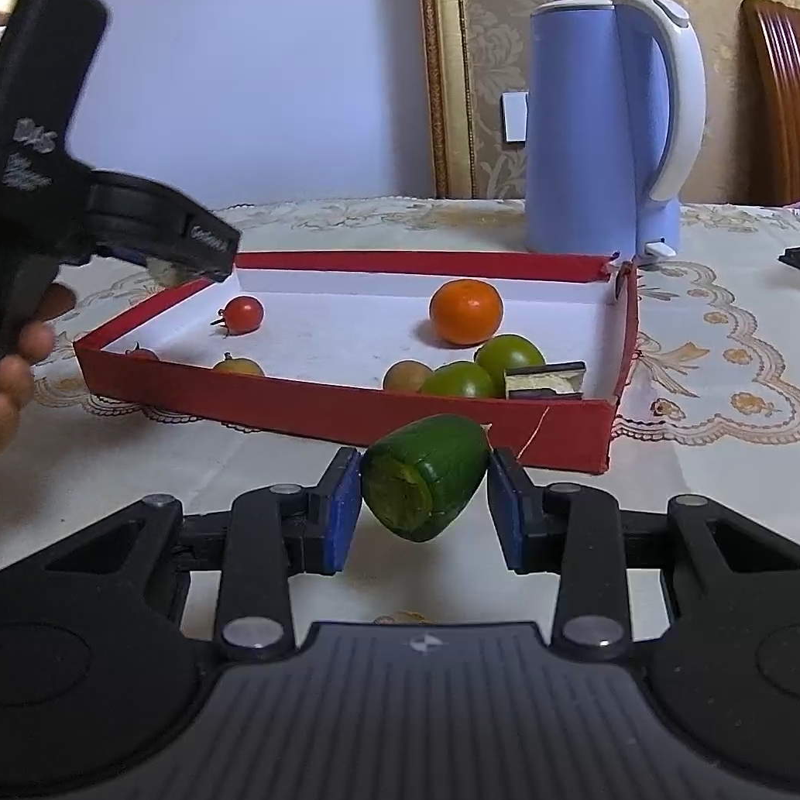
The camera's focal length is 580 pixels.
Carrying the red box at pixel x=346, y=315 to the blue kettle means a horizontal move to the right in the frame.
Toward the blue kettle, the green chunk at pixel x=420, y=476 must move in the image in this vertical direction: up.
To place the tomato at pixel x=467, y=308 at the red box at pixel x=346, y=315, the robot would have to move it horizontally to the left in the image.
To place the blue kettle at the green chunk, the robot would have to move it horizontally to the left in the image.
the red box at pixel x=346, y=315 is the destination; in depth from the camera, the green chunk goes farther
